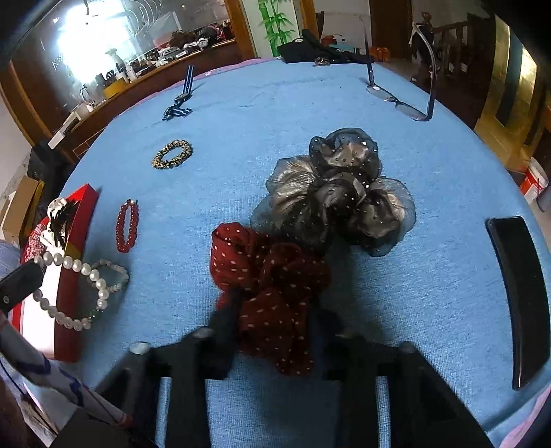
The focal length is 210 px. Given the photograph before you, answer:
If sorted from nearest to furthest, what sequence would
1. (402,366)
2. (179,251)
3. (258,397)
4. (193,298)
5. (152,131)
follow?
(402,366) < (258,397) < (193,298) < (179,251) < (152,131)

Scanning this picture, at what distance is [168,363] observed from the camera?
0.205 ft

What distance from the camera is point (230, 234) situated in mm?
122

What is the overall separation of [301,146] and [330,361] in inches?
7.85

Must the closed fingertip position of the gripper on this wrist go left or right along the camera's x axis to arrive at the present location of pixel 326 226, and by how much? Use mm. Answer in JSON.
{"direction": "right", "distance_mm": 28}

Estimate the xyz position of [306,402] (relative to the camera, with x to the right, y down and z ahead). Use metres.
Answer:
(0.020, 0.098, 0.097)

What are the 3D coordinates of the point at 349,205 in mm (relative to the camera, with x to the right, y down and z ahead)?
(43, -18, 110)

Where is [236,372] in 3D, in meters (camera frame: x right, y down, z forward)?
(-0.023, 0.085, 0.113)

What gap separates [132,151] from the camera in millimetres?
305

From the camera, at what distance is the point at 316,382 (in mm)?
102

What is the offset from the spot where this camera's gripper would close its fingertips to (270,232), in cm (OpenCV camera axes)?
(-0.2, -4.0, 0.8)

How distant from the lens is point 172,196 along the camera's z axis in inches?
8.14

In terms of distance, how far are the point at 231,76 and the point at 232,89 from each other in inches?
5.08

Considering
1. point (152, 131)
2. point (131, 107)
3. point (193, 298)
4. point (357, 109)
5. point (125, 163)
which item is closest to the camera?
point (193, 298)

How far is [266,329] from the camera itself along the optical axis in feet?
0.304

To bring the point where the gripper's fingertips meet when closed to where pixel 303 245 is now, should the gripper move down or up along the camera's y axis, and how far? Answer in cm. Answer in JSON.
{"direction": "up", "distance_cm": 3.2}

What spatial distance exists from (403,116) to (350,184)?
221 millimetres

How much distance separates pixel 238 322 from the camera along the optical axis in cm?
9.0

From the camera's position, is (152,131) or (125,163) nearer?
(125,163)

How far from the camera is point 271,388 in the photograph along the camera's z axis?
0.105m

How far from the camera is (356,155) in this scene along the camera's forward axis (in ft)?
0.398

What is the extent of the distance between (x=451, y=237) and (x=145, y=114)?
64.5 cm

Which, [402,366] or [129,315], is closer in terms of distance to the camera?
[402,366]

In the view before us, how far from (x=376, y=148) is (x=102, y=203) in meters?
0.350

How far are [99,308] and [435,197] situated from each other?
33.5 centimetres

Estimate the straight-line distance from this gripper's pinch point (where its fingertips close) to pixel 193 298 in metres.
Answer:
0.061
